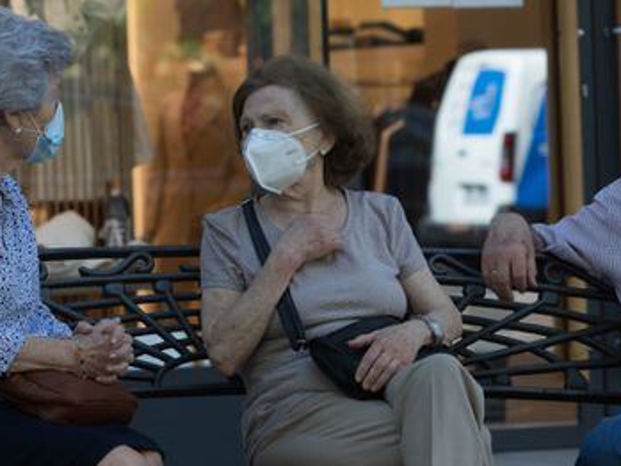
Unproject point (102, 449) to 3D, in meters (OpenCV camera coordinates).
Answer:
(-0.43, 0.45, 7.29)

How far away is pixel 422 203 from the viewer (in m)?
13.1

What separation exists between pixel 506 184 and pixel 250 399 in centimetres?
505

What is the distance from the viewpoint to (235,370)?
8132 millimetres

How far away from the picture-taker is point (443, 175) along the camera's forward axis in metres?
13.1

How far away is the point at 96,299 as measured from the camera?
29.4 feet

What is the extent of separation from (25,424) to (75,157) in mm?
5018

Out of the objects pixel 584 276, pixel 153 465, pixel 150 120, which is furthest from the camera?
pixel 150 120

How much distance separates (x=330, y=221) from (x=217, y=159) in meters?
4.29

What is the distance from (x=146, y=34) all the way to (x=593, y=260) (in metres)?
4.18

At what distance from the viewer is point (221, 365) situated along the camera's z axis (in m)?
8.08

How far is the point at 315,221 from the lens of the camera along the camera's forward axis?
817 centimetres

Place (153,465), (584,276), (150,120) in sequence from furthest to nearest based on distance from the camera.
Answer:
(150,120), (584,276), (153,465)

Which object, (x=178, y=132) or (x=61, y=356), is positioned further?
(x=178, y=132)

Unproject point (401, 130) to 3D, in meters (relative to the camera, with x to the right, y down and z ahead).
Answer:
(0.34, -0.38, 13.06)

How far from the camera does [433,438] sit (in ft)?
24.9

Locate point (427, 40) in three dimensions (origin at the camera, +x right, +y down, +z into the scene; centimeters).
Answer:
(43, -71, 1286)

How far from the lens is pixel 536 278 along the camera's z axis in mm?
8799

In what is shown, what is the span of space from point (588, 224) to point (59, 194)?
393cm

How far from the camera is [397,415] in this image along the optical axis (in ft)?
25.7

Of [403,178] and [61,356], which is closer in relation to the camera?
[61,356]

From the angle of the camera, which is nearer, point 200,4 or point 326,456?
point 326,456

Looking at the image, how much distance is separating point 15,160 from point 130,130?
4.85 metres
